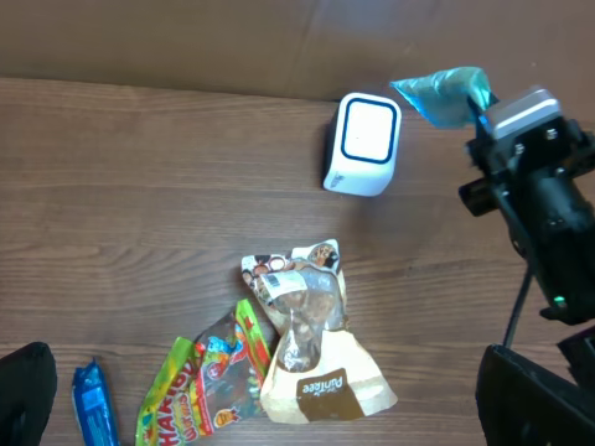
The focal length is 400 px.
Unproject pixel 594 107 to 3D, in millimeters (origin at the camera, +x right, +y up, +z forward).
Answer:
(496, 195, 716)

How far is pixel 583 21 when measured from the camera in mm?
539

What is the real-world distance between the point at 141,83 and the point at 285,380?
47.2cm

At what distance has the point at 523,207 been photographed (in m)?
0.342

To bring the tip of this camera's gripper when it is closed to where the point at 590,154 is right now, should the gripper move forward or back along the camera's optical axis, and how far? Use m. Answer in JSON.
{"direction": "forward", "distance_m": 0.236}

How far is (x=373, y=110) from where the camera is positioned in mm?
564

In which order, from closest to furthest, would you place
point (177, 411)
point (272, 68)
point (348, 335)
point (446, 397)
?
1. point (177, 411)
2. point (348, 335)
3. point (446, 397)
4. point (272, 68)

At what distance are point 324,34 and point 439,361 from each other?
0.465 metres

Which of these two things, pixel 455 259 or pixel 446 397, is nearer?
pixel 446 397

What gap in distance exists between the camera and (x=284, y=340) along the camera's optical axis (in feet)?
1.565

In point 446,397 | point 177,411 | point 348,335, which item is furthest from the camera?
point 446,397

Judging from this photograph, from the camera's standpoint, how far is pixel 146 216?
0.531 m

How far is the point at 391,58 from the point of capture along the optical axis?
586 mm

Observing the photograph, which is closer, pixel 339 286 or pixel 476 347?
pixel 339 286

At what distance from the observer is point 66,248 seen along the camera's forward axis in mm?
494

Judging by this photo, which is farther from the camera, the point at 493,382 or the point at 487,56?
the point at 487,56

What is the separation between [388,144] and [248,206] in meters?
0.212

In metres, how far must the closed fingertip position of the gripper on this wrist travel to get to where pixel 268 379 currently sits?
0.394

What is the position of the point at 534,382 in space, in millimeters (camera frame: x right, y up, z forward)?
(43, -29, 76)

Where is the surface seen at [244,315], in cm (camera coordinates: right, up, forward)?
(-6.3, -10.8, 46.8)

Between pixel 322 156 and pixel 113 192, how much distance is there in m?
0.309

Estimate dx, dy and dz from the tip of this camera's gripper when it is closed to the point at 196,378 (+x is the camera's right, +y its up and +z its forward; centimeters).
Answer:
(-10.3, -13.8, 34.0)

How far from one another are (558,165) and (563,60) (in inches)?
14.57

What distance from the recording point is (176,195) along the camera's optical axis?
0.550 m

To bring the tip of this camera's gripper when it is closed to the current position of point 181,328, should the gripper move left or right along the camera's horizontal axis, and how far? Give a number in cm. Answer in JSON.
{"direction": "left", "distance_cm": 13.7}

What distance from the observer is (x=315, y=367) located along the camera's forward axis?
481 mm

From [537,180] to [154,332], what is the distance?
0.433m
